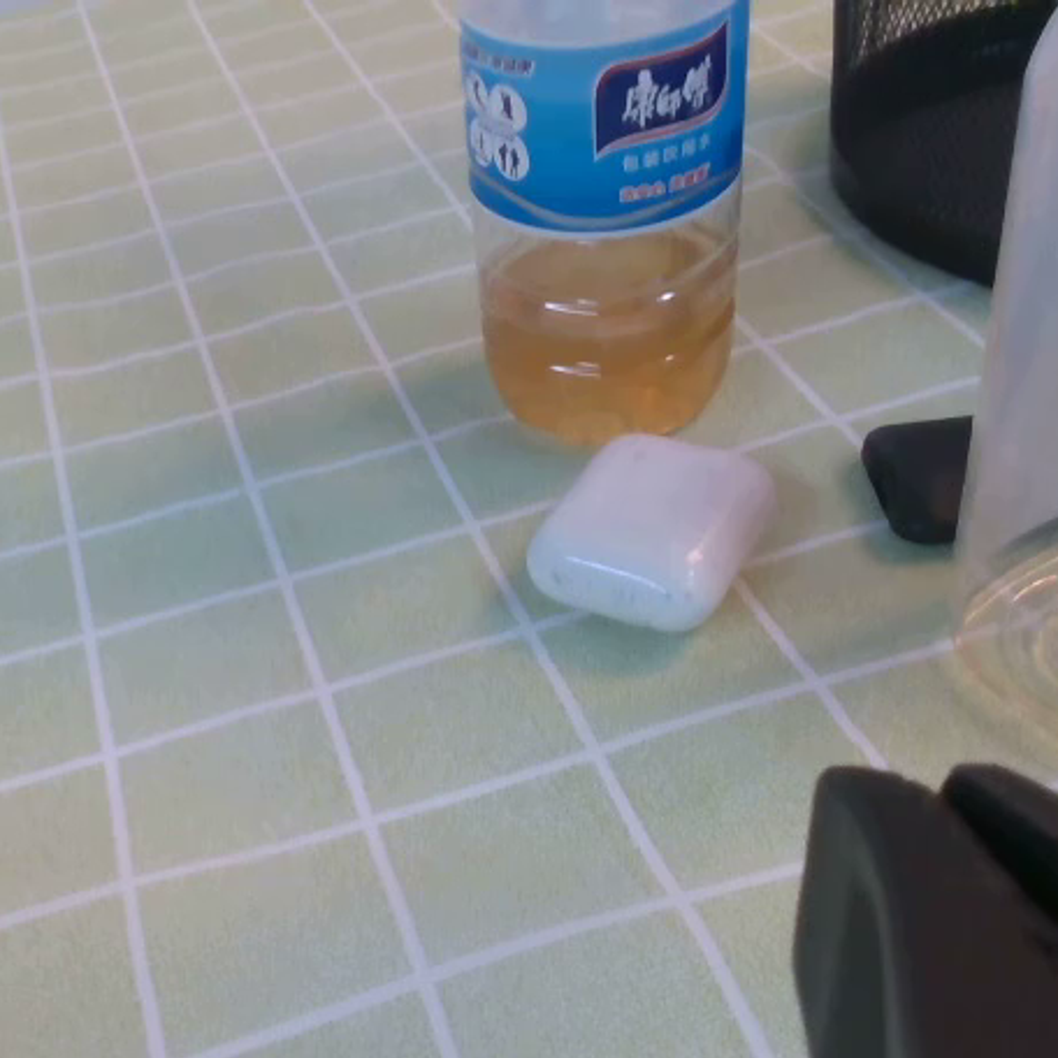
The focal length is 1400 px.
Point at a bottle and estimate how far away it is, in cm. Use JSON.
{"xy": [602, 103], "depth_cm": 29.4}
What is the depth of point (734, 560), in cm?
30.2
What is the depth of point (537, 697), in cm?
29.9
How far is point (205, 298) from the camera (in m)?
0.449
